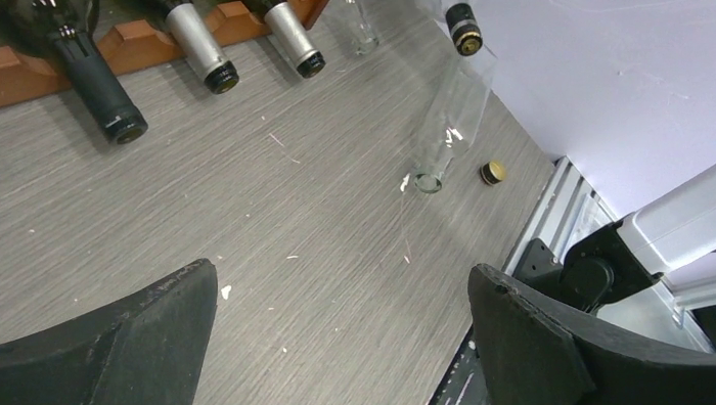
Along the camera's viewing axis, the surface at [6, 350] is 7.3 cm out.
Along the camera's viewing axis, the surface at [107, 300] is 28.4 cm out.
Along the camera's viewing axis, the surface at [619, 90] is 62.1 cm out.
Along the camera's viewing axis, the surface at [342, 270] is 39.3 cm out.
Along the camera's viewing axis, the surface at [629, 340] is 8.1 cm out.
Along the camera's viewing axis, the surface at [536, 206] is 60.9 cm out.
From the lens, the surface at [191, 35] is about 35.7 cm away.
